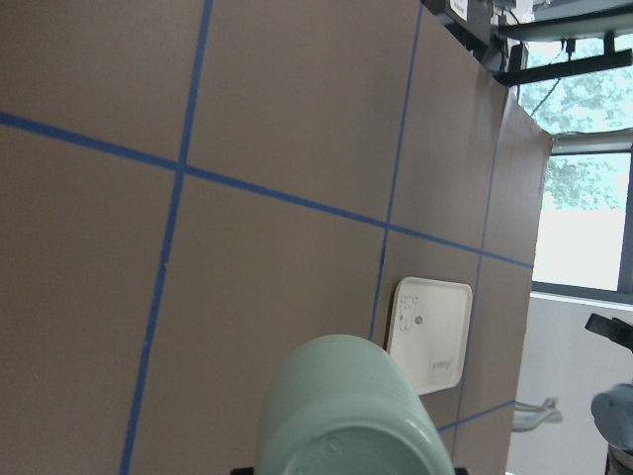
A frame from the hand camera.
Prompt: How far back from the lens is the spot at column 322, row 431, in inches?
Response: about 5.0 inches

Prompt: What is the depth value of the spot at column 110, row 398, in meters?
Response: about 0.440 meters

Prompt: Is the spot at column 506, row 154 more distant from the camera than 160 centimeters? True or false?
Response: false

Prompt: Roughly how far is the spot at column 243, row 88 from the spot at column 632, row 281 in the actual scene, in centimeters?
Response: about 245.3 centimeters

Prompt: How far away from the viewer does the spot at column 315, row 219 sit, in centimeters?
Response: about 63.4 centimeters

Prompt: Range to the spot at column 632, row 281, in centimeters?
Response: about 228.7 centimeters

